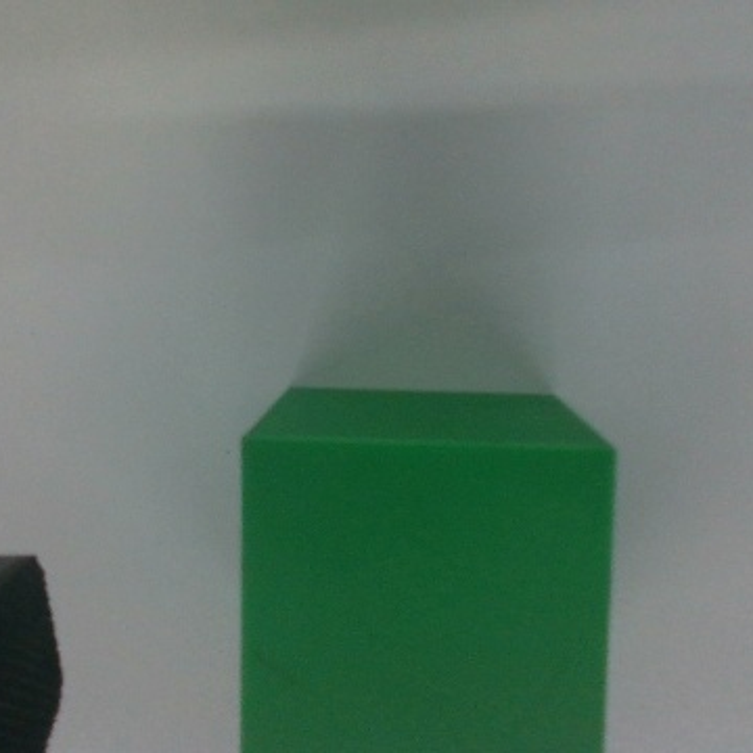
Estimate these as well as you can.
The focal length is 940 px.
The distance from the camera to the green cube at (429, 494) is 13 centimeters.
